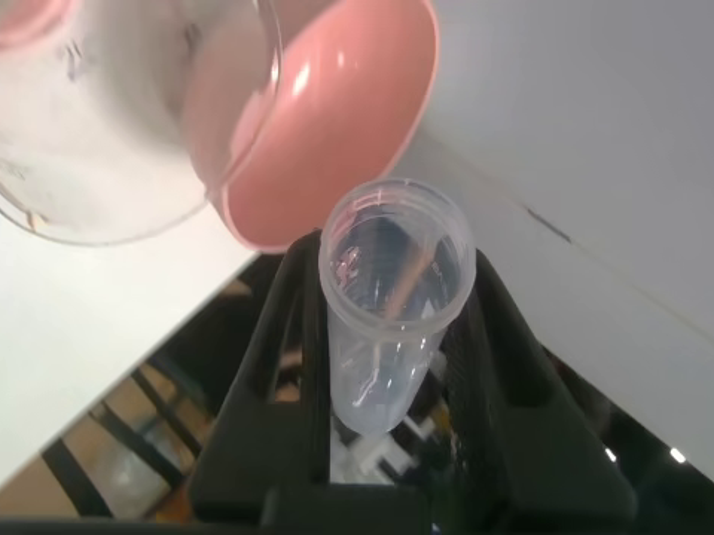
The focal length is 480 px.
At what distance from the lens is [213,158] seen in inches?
7.91

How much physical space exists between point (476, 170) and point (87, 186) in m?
0.330

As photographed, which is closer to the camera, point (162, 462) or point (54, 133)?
point (54, 133)

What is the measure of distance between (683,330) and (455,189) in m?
0.239

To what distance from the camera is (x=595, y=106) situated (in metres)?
0.296

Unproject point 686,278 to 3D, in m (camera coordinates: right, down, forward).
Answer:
(0.235, 0.008, 0.349)

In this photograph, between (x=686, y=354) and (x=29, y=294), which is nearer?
(x=29, y=294)

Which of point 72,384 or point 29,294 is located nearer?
point 29,294

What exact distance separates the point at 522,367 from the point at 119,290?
291 millimetres

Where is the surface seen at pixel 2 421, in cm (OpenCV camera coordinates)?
(-23.2, 10.1, 30.5)

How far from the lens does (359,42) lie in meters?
0.272

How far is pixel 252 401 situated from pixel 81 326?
0.277 metres

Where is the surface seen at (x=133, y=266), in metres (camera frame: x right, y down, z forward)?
(-0.144, -0.001, 0.306)

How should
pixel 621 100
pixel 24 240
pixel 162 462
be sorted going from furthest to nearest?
pixel 162 462 > pixel 621 100 > pixel 24 240

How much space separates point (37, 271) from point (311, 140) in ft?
0.571

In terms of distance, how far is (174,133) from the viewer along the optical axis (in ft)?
0.850

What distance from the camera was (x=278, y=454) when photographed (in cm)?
7.1

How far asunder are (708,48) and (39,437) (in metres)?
0.475

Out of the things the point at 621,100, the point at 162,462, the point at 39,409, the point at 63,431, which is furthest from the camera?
the point at 162,462

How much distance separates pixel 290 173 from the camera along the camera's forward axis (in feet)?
1.001

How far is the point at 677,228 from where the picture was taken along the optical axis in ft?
1.047

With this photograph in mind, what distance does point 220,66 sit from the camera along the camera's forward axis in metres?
0.194

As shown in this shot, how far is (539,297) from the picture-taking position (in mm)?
565
